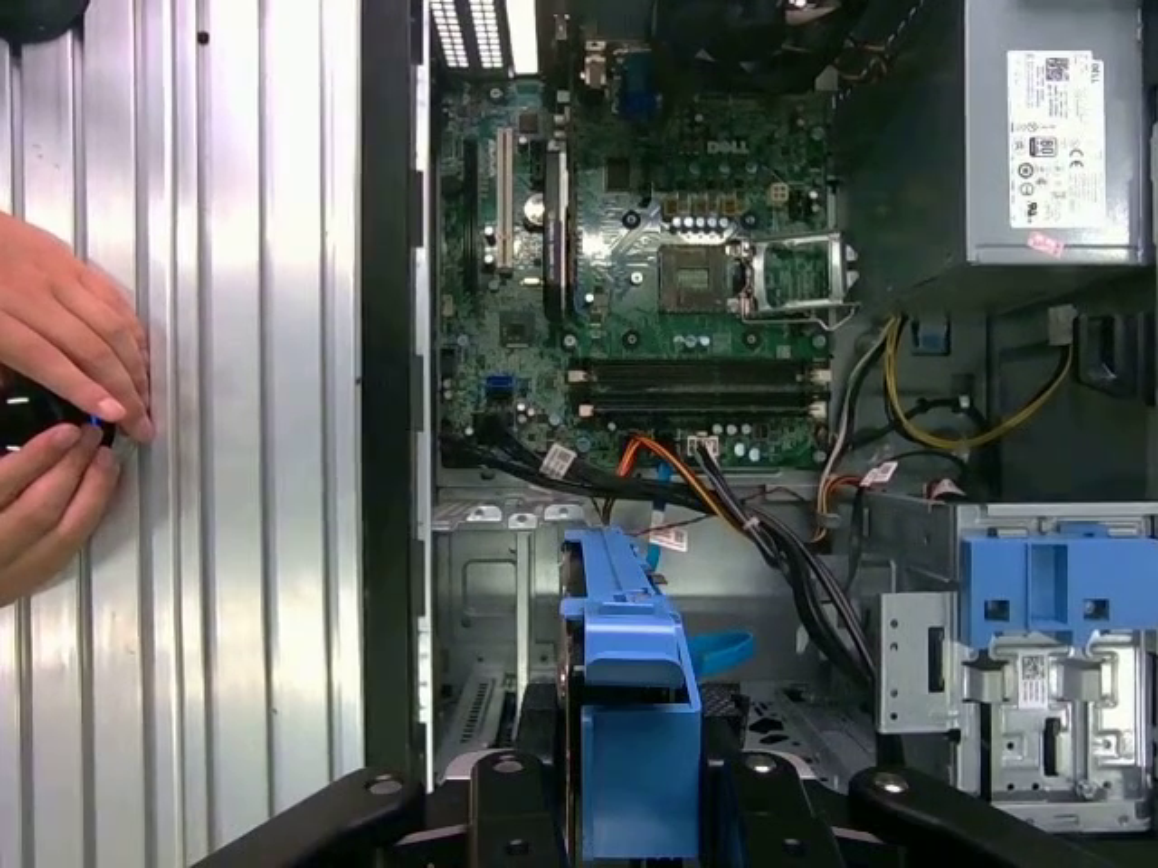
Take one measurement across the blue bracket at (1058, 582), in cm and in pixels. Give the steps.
True size ≈ 4.6 cm
Edges: (1057, 534), (1061, 639)
Size in the image = √((1061 − 1057)² + (639 − 534)²) = 105 px
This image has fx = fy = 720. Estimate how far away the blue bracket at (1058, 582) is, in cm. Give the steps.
Depth = focal length × true size / size in the image = 720 × 4.6 / 105 = 31.5 cm
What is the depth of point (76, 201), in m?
0.463
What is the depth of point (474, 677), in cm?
45.7
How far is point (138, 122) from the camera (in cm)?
46.3
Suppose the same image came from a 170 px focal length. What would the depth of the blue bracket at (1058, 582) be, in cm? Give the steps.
Depth = focal length × true size / size in the image = 170 × 4.6 / 105 = 7.4 cm
